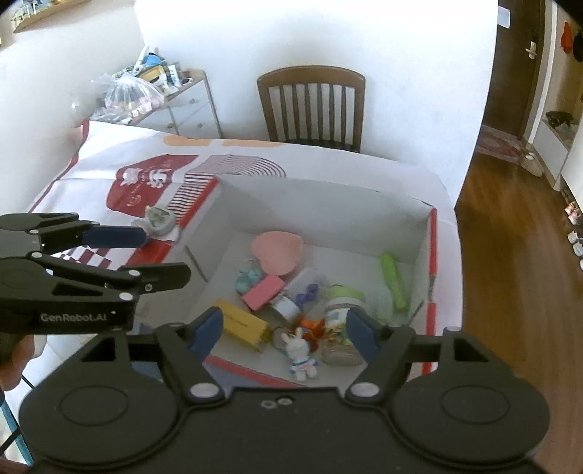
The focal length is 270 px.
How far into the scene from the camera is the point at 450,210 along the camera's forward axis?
15.51 inches

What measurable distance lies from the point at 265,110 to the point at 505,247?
4.863 feet

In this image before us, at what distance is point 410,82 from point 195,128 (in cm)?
97.9

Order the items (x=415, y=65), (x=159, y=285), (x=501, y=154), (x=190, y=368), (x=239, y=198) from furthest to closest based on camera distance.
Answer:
(x=501, y=154) > (x=415, y=65) > (x=239, y=198) > (x=159, y=285) > (x=190, y=368)

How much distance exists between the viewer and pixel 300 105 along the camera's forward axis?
108.4cm

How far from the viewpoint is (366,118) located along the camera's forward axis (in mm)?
1047

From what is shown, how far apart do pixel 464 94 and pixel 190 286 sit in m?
1.16

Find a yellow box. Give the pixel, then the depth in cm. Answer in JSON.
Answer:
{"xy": [243, 325], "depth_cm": 28.7}

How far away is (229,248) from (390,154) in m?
1.03

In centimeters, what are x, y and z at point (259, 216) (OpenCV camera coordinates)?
(-3.6, -4.6, 37.5)

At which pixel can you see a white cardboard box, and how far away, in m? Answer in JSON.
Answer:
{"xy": [328, 215], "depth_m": 0.334}

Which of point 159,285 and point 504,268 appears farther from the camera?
point 504,268

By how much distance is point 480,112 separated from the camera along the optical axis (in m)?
0.80

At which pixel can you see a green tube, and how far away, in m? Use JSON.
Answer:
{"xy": [394, 279], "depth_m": 0.317}

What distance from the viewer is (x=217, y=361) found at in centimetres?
28.5

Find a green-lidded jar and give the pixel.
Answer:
[342,310]

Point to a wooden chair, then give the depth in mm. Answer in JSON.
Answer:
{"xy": [312, 106], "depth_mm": 1077}

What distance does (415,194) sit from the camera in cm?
42.5

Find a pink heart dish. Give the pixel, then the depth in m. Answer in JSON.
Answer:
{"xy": [278, 251], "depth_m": 0.359}

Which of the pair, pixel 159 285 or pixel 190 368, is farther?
pixel 159 285

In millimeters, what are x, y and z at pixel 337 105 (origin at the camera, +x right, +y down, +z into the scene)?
(223, -617, 1040)

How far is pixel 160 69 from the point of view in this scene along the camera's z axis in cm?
93.1

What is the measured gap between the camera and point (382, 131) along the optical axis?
1067mm
